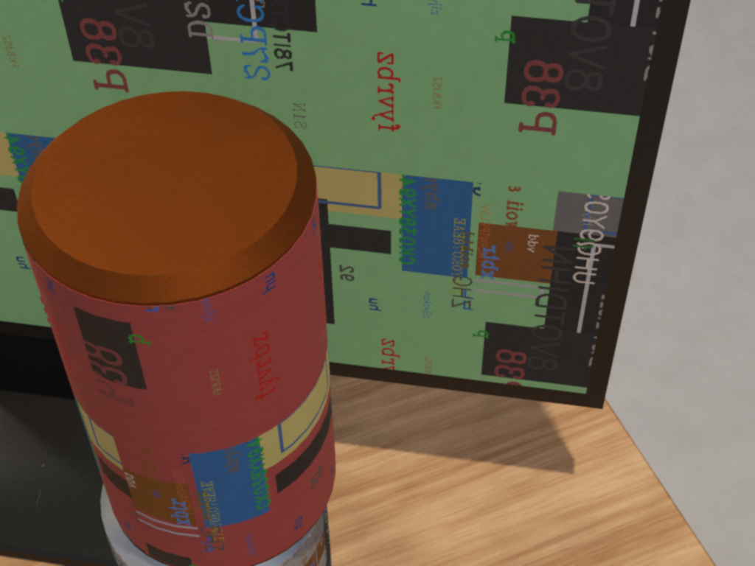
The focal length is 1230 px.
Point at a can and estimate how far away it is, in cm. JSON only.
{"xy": [190, 320], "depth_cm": 25.6}
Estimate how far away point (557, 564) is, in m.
0.598
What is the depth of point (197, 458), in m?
0.294
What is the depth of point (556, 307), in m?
0.521
